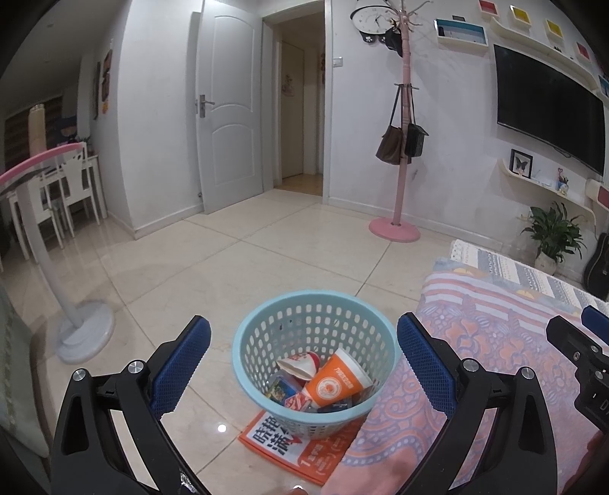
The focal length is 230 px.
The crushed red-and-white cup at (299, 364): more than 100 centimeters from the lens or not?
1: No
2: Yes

1

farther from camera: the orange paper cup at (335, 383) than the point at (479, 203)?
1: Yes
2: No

2

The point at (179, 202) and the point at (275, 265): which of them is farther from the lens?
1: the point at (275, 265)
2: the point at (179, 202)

2

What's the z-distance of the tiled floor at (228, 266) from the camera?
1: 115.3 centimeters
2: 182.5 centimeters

1

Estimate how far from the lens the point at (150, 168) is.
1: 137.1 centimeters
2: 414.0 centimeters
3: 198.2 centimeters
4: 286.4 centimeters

1

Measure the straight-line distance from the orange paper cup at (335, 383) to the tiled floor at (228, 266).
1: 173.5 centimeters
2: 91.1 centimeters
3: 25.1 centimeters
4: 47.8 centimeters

2

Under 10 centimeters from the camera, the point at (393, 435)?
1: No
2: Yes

1

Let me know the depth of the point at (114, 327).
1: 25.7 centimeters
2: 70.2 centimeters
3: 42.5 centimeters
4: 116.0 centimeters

2

